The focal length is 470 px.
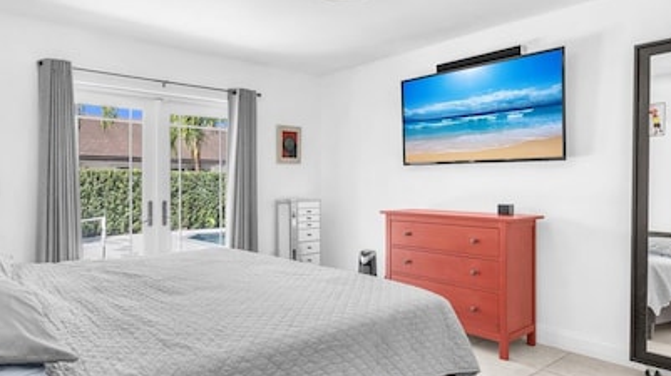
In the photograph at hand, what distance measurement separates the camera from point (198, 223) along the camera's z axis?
14.9 ft

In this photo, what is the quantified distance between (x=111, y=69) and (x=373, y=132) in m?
2.68

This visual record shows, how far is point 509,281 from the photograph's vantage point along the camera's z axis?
3.53m

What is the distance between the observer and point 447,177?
14.4ft

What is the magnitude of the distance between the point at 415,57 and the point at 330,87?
1.18m

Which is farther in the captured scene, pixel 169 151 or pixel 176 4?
pixel 169 151

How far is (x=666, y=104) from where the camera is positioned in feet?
10.6

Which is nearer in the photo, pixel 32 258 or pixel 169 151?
pixel 32 258

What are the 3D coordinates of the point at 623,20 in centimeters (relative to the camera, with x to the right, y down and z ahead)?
(193, -115, 343)

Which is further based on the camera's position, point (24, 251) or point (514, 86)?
point (514, 86)

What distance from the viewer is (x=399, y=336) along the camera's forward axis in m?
1.98

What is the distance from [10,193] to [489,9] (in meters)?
3.82

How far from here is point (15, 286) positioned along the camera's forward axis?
1283 millimetres

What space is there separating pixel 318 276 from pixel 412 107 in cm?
242

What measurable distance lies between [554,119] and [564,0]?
0.84 metres

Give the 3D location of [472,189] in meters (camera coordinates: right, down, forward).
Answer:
(1.15, 0.00, 4.24)

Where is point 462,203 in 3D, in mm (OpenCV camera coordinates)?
(1083, 120, 4314)

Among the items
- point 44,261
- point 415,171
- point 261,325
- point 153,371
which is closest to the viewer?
point 153,371

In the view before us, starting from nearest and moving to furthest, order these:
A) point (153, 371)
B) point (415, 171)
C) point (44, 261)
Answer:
point (153, 371) → point (44, 261) → point (415, 171)

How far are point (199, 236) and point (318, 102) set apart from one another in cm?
216

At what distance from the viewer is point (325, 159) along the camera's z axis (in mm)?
5518

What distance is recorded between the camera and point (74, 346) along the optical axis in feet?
4.55

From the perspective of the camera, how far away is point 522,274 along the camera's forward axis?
372 centimetres
